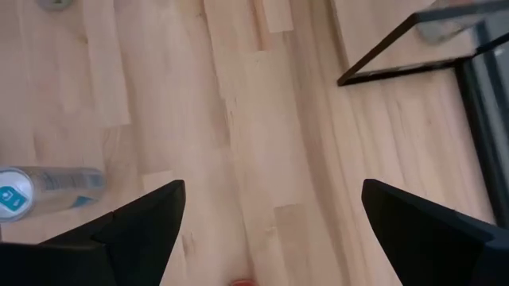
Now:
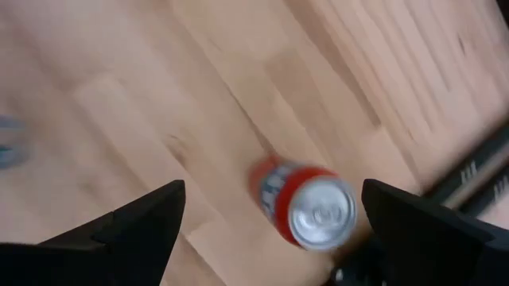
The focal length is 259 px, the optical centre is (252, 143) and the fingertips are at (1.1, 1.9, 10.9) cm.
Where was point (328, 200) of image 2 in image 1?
out of view
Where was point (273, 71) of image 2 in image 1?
[280, 217]
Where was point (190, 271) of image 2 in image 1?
out of view
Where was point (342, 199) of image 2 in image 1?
out of view
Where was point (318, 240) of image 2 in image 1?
out of view
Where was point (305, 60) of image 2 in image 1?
[307, 218]
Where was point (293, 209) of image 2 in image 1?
out of view
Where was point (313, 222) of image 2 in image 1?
out of view
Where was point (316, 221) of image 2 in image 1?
out of view
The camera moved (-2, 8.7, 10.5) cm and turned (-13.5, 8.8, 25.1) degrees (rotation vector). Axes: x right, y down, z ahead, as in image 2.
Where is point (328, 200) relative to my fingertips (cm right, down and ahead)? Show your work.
Same point in image 1: out of view, so can't triangulate
Depth by eye ≈ 18.6 cm
Right of the camera = (x - centre x) × depth / focal length = (328 - 252) × 18.6 / 259 = 5.5 cm
Down from the camera = (y - centre y) × depth / focal length = (200 - 143) × 18.6 / 259 = 4.1 cm
Offset = (right, down, depth) - fingertips = (5.5, 4.1, 18.6) - (1.1, 1.9, 10.9) = (4.4, 2.2, 7.7) cm
Would the fingertips close on that exact spot? no
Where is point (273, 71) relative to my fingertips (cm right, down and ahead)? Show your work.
Same point in image 1: (280, 217)
Lens distortion: small
With the camera's turn undone = (280, 217) rotated by (13.5, -8.8, -25.1) degrees = (255, 146)
Parallax in y = 146 - 71 = 75 px
Pixels from centre = 146 - 143 = 3 px
Depth = (focal length × move down - pixels from centre × move ahead) / parallax = (259 × 8.7 - 3 × 10.5) / 75 = (2253.3 - 31.5) / 75 = 2221.8 / 75 = 29.6 cm
Right of the camera ≈ 2.4 cm
Down from the camera ≈ -8.4 cm
Offset = (right, down, depth) - fingertips = (2.4, -8.4, 29.6) - (1.1, 1.9, 10.9) = (1.3, -10.3, 18.7) cm
Would the fingertips close on that exact spot? no
